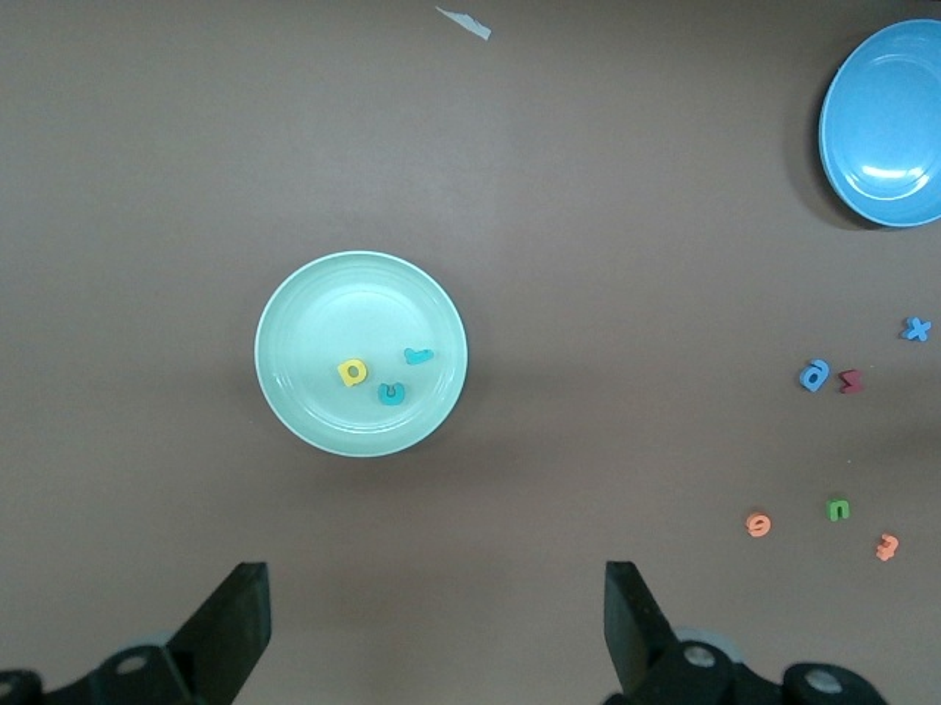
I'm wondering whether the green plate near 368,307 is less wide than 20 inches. Yes
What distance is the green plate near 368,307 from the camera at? About 55.2 centimeters
